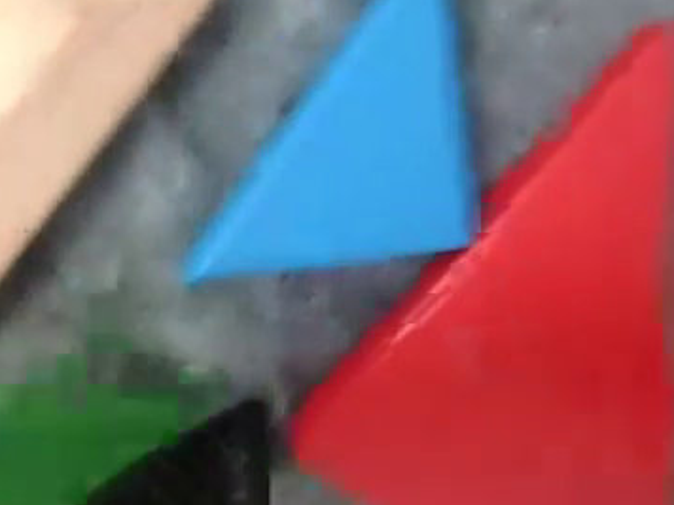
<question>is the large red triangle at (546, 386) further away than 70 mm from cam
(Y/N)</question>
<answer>Y</answer>
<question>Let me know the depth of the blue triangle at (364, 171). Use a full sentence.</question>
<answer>From the viewpoint of this photo, the blue triangle at (364, 171) is 95 mm away.</answer>
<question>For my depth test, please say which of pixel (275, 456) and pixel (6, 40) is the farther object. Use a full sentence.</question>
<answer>Of pixel (275, 456) and pixel (6, 40), the more remote from the camera is pixel (275, 456).</answer>
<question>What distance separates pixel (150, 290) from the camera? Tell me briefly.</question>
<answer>Pixel (150, 290) has a depth from the camera of 108 mm.</answer>
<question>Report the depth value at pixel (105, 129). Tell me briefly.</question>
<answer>The z-distance from the camera to pixel (105, 129) is 91 mm.</answer>
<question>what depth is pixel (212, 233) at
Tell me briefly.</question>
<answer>In camera coordinates, pixel (212, 233) has a depth of 99 mm.</answer>
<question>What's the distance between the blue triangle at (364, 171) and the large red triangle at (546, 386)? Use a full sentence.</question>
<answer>The distance from the blue triangle at (364, 171) to the large red triangle at (546, 386) is 38 mm.</answer>
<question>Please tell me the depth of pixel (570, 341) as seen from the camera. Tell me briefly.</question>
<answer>The camera sees pixel (570, 341) at a depth of 108 mm.</answer>
